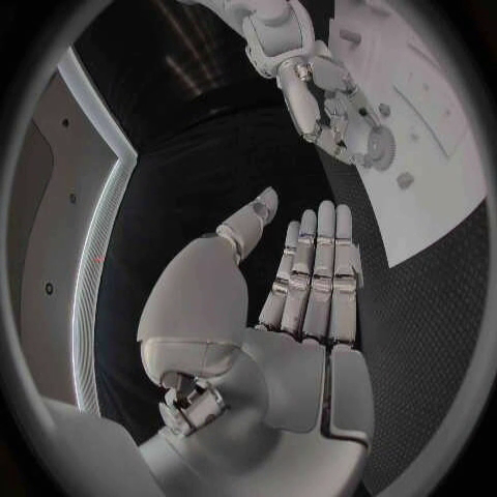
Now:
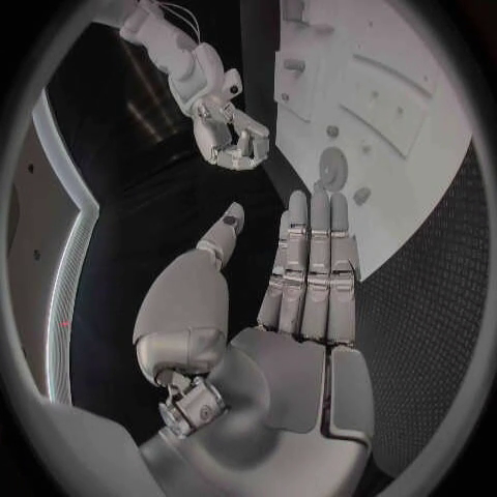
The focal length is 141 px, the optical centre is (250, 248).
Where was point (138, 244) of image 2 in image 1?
[173, 192]
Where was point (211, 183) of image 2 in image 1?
[251, 140]
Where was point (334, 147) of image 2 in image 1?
[385, 126]
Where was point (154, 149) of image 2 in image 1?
[193, 102]
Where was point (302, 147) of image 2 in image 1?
[352, 119]
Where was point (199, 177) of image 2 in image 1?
[238, 133]
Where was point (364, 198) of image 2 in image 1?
[407, 183]
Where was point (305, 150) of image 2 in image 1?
[354, 122]
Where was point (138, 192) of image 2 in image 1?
[175, 142]
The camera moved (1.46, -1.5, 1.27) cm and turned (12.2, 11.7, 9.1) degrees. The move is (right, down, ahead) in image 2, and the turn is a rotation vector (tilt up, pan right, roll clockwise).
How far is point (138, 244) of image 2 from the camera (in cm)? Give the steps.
In image 1: (173, 192)
Lens distortion: too large to triangulate
Depth by eye: about 81.2 cm
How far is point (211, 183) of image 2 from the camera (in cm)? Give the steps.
In image 1: (251, 140)
Lens distortion: too large to triangulate
Depth by eye: about 101.7 cm
